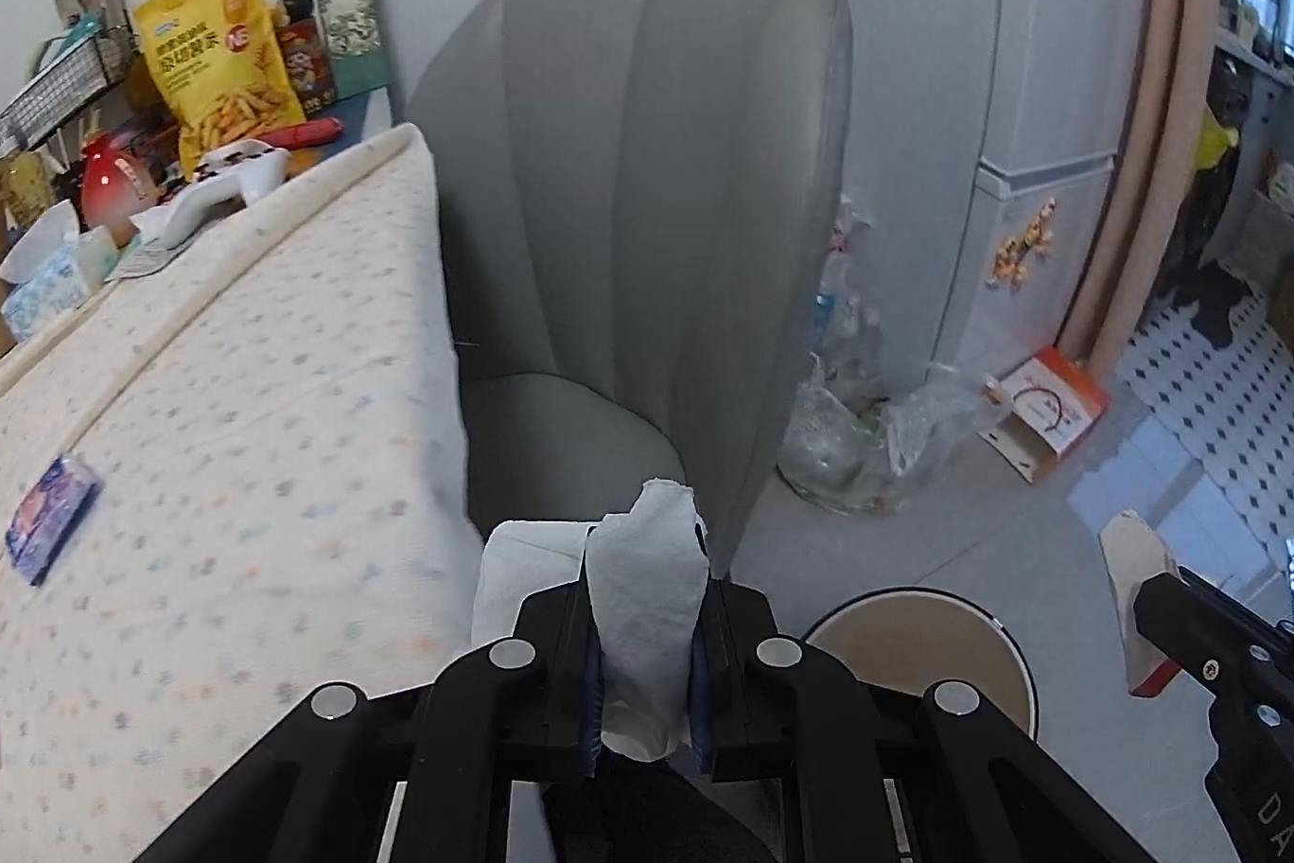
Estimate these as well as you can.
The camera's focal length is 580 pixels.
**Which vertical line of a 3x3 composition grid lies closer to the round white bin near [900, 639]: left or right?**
Right.

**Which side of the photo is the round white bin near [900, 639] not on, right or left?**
Left.

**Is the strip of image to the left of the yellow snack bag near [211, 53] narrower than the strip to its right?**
Yes.

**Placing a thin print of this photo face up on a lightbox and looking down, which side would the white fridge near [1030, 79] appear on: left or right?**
Right.

